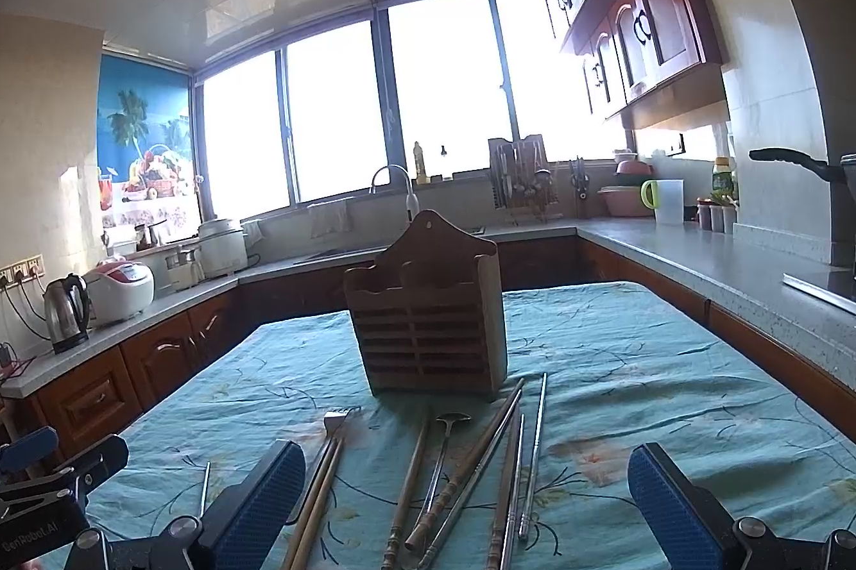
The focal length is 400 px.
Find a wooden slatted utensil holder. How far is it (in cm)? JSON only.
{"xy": [428, 319], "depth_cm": 37.5}
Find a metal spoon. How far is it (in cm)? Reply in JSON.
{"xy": [453, 417], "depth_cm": 35.7}
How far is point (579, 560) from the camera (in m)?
0.19
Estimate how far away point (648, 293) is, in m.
0.65
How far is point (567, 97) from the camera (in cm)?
187.2
